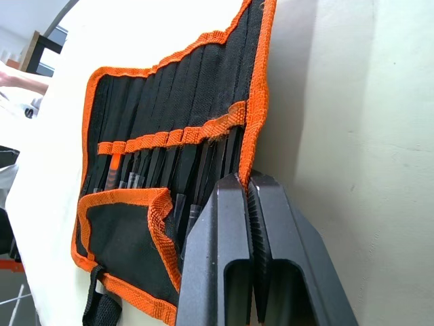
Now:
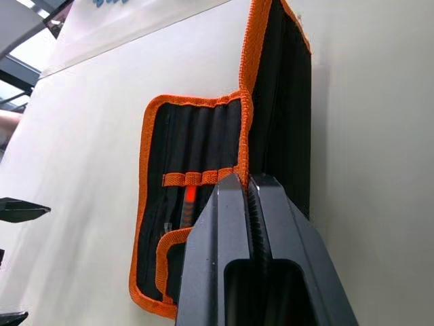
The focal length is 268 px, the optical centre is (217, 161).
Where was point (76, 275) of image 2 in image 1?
[67, 228]
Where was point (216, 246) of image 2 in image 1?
on the gripper
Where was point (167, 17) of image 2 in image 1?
out of view
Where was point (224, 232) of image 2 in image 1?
on the gripper
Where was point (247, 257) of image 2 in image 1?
on the gripper
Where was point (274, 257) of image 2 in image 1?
on the gripper
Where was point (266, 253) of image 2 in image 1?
on the gripper
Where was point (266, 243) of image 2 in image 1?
on the gripper
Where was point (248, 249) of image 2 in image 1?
on the gripper
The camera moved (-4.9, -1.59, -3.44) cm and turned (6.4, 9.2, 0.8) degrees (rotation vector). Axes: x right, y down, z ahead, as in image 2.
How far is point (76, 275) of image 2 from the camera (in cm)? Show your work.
Same point in image 1: (67, 228)
Lens distortion: small
With the camera's turn undone = (67, 228) rotated by (-6.4, -9.2, -0.8) degrees = (-2, 274)
Disparity in x = -2 - 76 = -78 px
Pixels from centre = -2 - 217 = -219 px
Depth = (focal length * move right - pixels from centre * move ahead) / disparity = (268 * (-4.9) - (-219) * (-3.44)) / (-78) = (-1313.2 - 753.36) / (-78) = -2066.56 / (-78) = 26.5 cm
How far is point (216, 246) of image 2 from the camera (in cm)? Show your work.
Same point in image 1: it moves with the camera, so can't triangulate
Depth ~ 6.2 cm
